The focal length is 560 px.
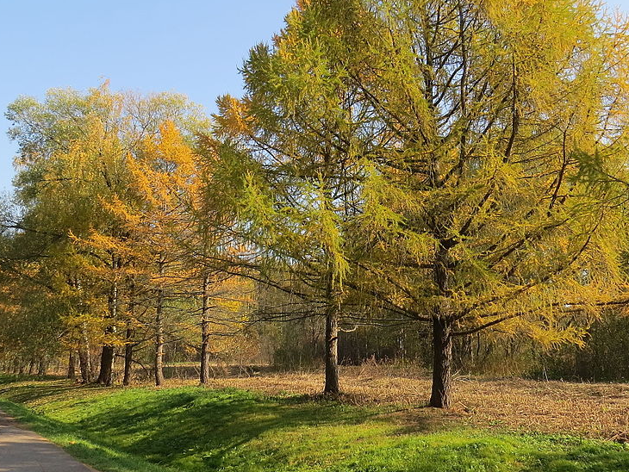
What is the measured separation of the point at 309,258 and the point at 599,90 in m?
5.35

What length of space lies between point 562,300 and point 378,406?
4.75 metres

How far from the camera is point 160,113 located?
27996 millimetres

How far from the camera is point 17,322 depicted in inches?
968

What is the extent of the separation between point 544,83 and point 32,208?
76.1 feet

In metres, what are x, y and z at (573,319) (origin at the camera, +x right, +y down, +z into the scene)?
(5.07, 1.62, 10.70)

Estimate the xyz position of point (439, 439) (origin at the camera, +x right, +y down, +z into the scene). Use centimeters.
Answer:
(194, 312, 876)

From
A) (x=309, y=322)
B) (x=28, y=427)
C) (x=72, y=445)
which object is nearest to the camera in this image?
(x=72, y=445)

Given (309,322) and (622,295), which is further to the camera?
(309,322)

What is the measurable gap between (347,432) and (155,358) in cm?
1414

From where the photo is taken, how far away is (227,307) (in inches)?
789

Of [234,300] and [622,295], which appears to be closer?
[622,295]

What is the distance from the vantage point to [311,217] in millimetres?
8331

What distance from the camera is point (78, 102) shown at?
28.7 m

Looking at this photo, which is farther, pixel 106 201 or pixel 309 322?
pixel 309 322

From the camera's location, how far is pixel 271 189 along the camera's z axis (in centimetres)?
983

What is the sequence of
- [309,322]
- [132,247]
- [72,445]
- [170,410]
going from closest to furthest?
[72,445] → [170,410] → [132,247] → [309,322]

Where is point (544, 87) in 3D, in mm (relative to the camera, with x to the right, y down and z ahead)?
(3529, -2277, 8130)

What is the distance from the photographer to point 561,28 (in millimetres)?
8120

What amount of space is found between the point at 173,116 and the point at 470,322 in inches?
855

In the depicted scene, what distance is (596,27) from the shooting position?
8.53m

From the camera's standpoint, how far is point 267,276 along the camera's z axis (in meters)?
9.94

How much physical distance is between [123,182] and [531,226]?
58.4 ft
